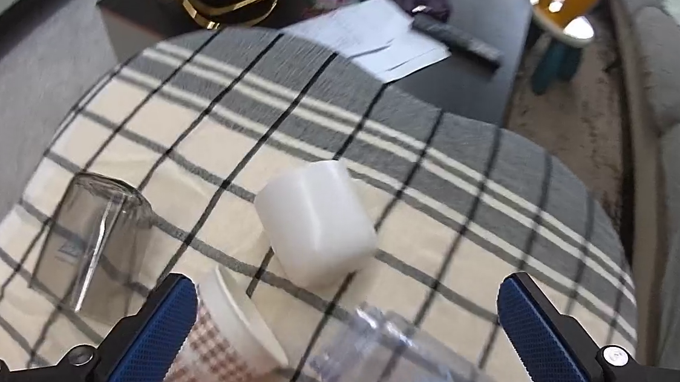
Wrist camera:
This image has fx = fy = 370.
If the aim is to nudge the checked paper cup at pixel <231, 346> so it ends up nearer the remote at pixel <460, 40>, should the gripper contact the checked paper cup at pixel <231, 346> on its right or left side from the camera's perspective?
left
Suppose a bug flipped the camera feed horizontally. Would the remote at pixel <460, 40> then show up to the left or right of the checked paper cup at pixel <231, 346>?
left
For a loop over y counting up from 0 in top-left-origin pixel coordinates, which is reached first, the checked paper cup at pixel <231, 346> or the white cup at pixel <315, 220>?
the white cup
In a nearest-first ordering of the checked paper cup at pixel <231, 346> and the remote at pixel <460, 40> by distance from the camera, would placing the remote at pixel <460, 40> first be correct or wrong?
wrong
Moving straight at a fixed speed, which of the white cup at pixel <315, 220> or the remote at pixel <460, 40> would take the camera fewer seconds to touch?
the white cup
